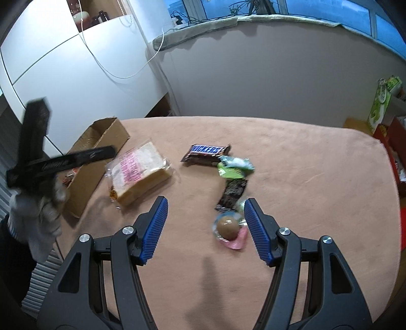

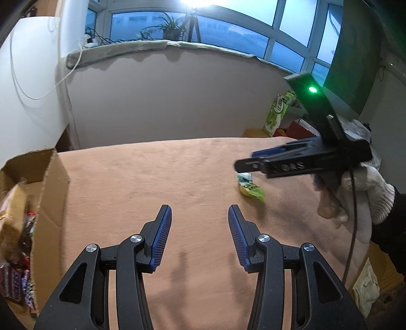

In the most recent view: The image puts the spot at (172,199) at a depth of 211 millimetres.
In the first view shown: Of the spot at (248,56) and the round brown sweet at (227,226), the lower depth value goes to the round brown sweet at (227,226).
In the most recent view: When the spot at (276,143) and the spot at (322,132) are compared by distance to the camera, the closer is the spot at (322,132).
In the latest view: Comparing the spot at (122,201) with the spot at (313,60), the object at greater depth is the spot at (313,60).
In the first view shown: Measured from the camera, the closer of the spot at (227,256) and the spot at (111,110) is the spot at (227,256).
